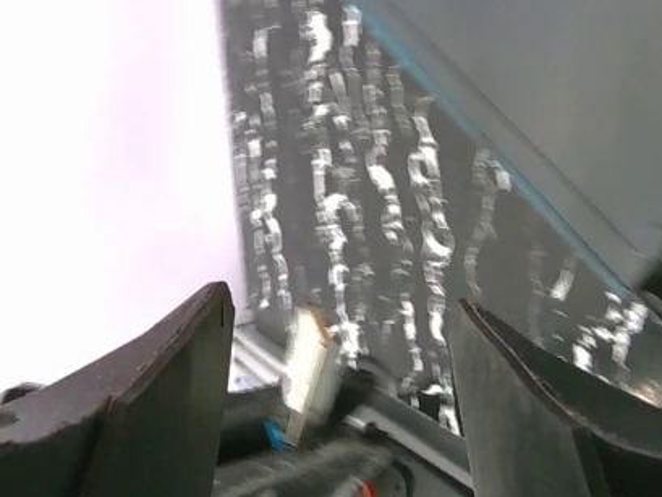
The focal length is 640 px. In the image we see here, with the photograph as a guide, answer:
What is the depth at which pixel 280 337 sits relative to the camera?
0.699m

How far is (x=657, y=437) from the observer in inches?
2.63

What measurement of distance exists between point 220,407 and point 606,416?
0.267 feet

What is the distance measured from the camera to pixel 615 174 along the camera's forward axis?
244 millimetres

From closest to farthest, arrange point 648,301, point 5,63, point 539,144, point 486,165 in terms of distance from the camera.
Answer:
point 648,301 → point 539,144 → point 486,165 → point 5,63

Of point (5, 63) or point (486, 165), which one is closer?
point (486, 165)

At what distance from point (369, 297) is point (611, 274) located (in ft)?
0.899

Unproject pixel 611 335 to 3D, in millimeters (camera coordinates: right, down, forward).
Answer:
(138, 43, 311)

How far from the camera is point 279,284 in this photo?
67.9 cm

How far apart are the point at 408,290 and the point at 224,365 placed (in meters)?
0.336

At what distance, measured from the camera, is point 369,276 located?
50.8 cm

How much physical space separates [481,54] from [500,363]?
0.759ft

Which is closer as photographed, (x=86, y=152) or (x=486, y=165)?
(x=486, y=165)

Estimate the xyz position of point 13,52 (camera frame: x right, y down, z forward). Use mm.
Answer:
(-340, -210, 674)

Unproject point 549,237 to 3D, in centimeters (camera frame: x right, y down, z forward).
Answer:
(11.6, -0.6, 33.5)

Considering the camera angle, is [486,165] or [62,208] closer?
[486,165]

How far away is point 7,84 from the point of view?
0.677 metres

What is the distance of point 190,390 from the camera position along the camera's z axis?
0.109 m

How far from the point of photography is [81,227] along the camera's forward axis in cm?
73.5

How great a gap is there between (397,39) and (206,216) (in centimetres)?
49.2

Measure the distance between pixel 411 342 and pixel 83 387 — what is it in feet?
1.300

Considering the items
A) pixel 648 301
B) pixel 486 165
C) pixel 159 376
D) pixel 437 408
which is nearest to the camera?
pixel 159 376

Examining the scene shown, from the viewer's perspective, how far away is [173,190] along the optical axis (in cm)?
77.7
